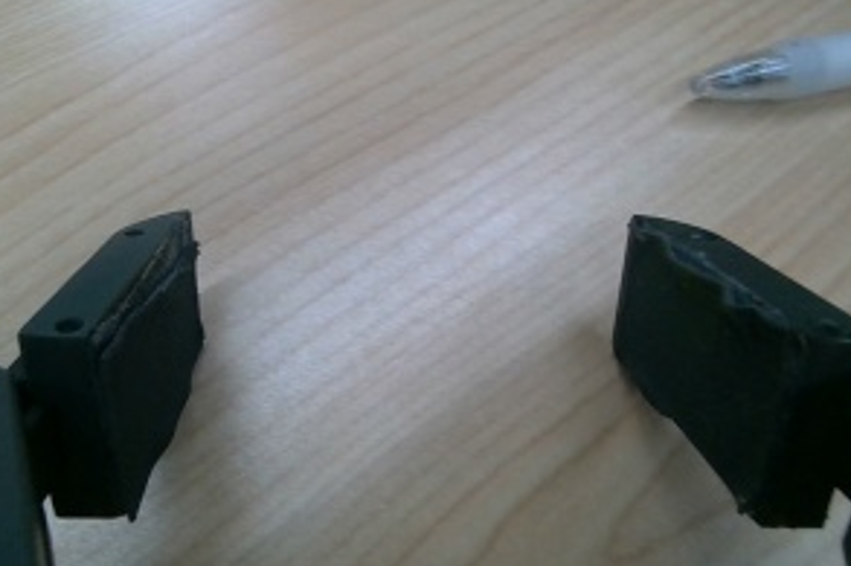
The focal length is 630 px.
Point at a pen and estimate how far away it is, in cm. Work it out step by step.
Location: (835, 56)
Opposite edges: (823, 36), (832, 90)
Size in pixels = √((832 − 823)² + (90 − 36)²) = 55 px
True size ≈ 1.1 cm
Distance = focal length × true size / size in pixels = 630 × 1.1 / 55 = 12.6 cm
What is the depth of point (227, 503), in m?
0.093
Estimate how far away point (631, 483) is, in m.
0.095
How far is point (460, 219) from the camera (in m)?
0.116
